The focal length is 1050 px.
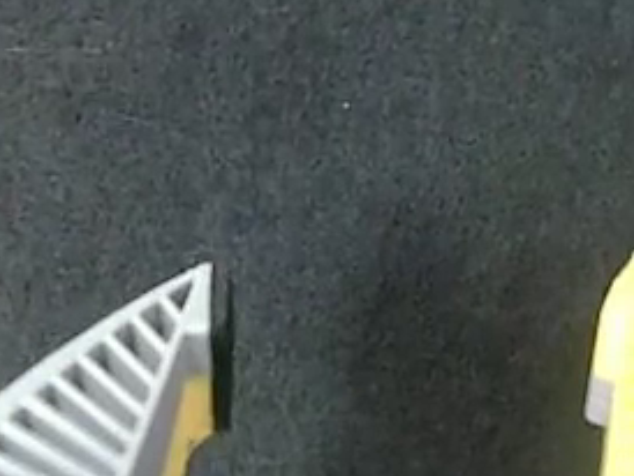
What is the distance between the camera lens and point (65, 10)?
0.546 feet

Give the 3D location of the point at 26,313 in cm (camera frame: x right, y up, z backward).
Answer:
(-4.5, -1.2, -16.3)

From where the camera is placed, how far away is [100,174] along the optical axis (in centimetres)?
16.4

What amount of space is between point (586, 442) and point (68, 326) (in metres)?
0.079

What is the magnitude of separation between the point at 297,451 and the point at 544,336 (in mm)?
40

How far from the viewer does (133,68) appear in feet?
0.541

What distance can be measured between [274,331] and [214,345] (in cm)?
4.3

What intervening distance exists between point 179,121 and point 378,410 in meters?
0.053

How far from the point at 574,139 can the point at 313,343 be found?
5.0cm

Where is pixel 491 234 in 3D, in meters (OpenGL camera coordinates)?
(0.026, 0.001, -0.160)

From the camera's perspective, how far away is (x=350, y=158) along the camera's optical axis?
0.162 metres

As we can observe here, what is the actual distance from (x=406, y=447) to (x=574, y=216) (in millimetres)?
42

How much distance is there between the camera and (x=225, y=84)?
0.538 ft

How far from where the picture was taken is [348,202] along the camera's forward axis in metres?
0.162

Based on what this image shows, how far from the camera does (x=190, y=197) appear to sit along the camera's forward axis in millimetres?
163

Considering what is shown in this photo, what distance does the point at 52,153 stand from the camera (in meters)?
0.165

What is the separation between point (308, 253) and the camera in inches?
6.35

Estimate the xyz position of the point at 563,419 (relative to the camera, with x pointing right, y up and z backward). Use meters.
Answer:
(0.036, -0.026, -0.158)
